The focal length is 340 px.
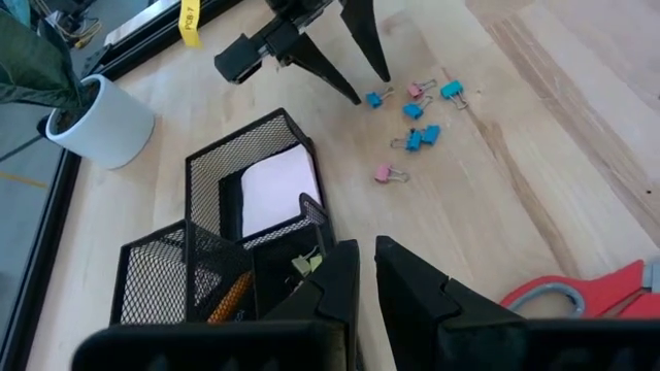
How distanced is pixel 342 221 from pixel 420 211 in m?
0.061

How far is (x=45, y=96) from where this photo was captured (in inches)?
14.13

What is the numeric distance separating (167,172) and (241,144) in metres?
0.147

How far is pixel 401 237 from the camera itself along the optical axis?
0.790 ft

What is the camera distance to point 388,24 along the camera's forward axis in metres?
0.345

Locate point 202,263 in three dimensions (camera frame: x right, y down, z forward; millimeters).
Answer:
(-79, 45, 203)

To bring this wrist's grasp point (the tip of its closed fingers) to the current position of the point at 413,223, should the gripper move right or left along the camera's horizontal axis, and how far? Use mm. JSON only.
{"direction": "right", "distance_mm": 48}

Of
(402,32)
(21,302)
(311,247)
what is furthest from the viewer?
(21,302)

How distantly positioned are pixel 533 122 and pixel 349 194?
0.145 m

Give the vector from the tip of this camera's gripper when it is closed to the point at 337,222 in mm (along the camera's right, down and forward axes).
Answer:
(-6, 7, 158)

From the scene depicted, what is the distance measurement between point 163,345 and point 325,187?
0.253m

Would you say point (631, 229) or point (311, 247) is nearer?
point (631, 229)

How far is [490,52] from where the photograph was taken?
0.278m

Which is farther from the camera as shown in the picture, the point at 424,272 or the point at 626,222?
the point at 626,222

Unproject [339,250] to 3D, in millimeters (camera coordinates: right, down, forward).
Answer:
(2, 17, 94)

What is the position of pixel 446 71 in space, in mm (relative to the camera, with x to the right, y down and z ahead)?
(98, -102, 288)

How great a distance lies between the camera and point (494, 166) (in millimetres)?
235

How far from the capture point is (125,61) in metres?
0.540

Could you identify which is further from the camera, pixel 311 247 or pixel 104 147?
pixel 104 147

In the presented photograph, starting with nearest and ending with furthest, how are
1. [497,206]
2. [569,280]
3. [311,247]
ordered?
1. [569,280]
2. [497,206]
3. [311,247]

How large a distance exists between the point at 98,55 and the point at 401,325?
71.8 cm

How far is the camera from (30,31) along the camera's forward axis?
12.47 inches

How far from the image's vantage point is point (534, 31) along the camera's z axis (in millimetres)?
269

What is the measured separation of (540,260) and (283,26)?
23.8 cm

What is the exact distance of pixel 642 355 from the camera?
3.5 centimetres

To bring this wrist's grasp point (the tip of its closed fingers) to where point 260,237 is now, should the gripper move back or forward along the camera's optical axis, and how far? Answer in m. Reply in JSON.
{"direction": "forward", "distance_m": 0.123}

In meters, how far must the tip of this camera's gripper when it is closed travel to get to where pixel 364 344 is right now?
0.139
